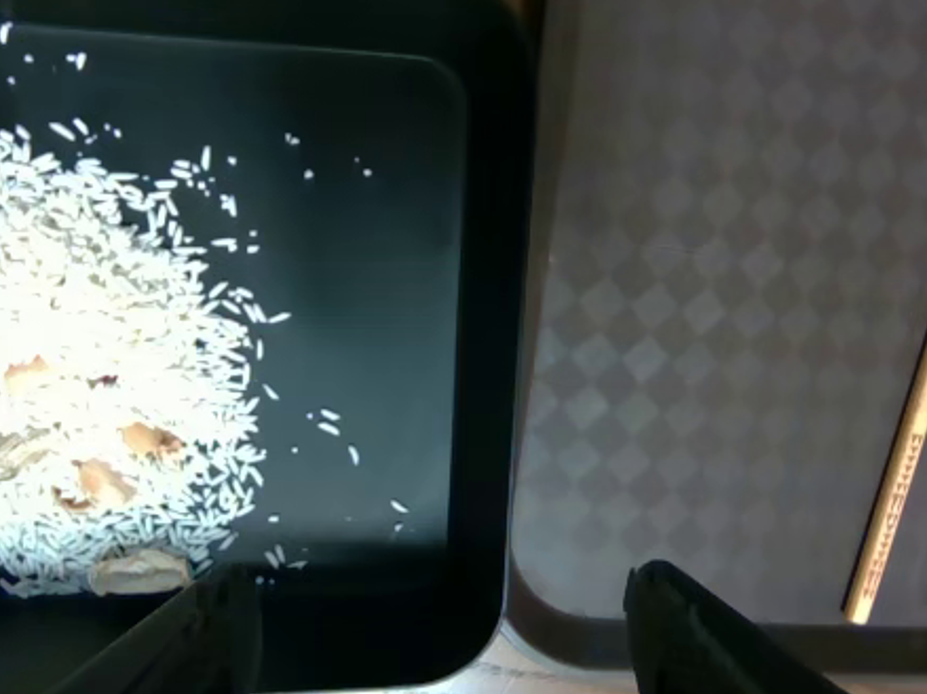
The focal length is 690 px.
Q1. Can you confirm the jaws are lined up with the black tray at 370,62 to within 27 millimeters?
A1. no

Q2. If the hand keeps moving straight where it points, how far until the fingertips are level with the black tray at 370,62? Tell me briefly.
A2. Around 143 millimeters forward.

